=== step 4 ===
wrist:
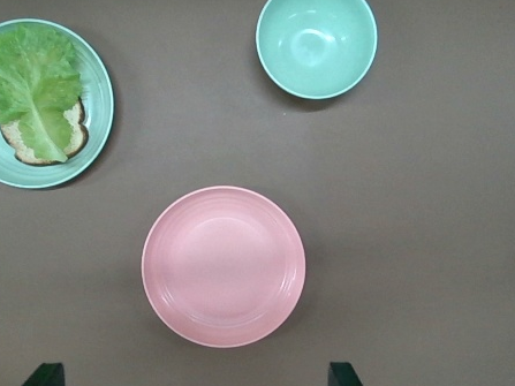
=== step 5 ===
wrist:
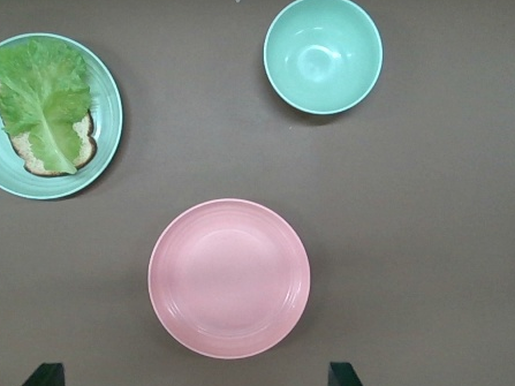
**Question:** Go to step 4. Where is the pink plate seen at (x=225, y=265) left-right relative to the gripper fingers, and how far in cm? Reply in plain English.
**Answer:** The TCP must translate sideways to align with the pink plate seen at (x=225, y=265), by 0.9cm to the right.

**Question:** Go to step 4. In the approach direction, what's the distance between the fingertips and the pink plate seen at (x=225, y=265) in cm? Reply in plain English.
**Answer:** The fingertips would come level with the pink plate seen at (x=225, y=265) after a forward move of 39.3cm.

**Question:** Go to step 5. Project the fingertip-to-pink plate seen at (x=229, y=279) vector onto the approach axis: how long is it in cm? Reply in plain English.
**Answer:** The pink plate seen at (x=229, y=279) lies ahead of the gripper tips, along the gripper axis, by 39.7cm.

